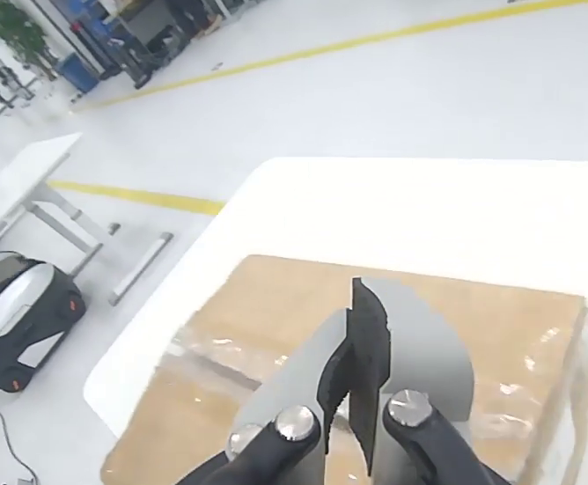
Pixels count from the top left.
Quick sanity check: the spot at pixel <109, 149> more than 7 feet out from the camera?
yes
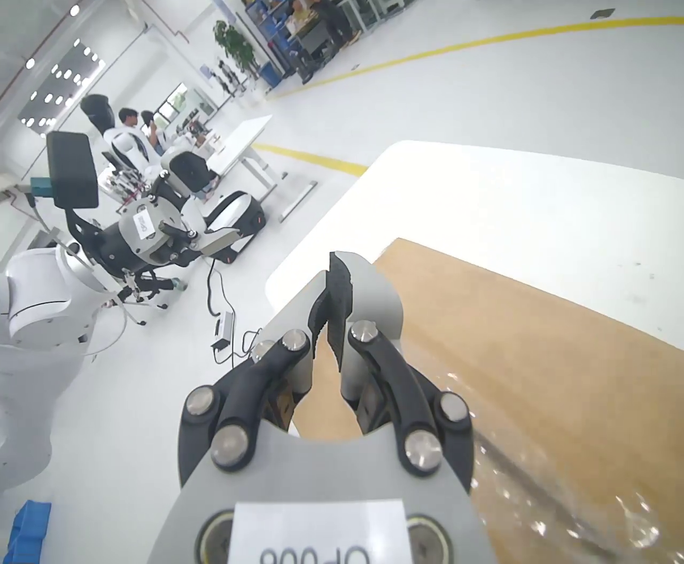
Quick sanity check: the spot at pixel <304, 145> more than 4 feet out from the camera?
yes
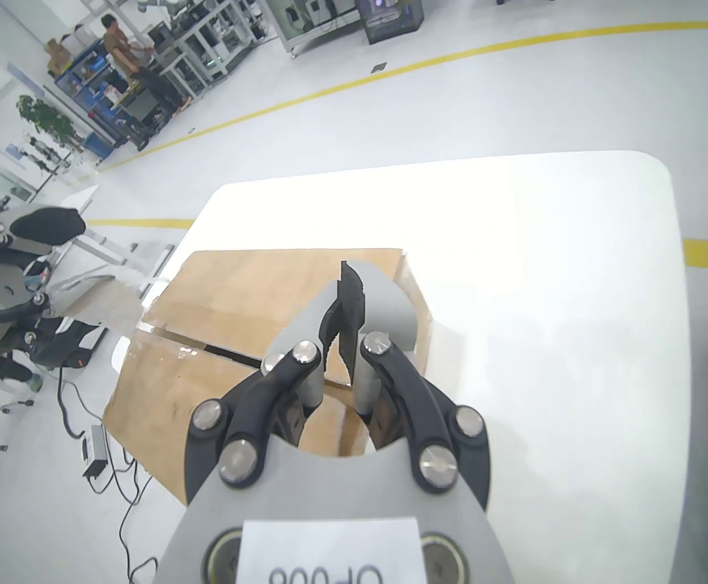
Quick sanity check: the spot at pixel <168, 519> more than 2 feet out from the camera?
yes
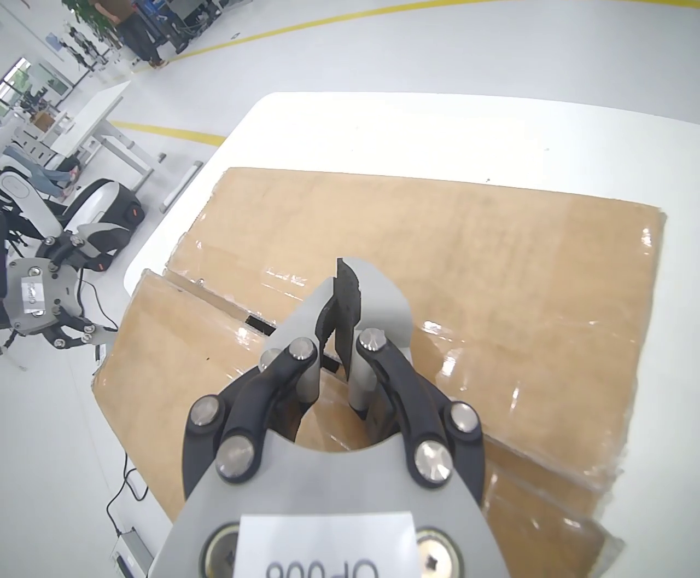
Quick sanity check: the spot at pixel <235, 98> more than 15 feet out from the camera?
no
